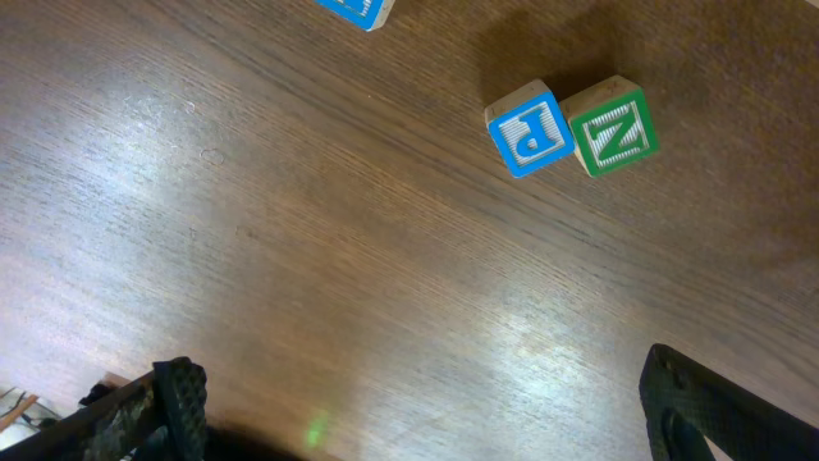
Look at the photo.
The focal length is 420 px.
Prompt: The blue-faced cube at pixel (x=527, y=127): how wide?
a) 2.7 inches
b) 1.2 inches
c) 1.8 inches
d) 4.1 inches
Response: b)

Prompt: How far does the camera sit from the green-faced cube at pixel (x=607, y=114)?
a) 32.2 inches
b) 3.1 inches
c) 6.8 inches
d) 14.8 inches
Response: c)

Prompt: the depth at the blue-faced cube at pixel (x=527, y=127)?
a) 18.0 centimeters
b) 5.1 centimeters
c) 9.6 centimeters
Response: a)

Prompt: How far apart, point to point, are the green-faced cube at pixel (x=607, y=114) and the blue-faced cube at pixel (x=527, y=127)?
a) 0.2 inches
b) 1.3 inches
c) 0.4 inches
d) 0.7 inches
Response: b)

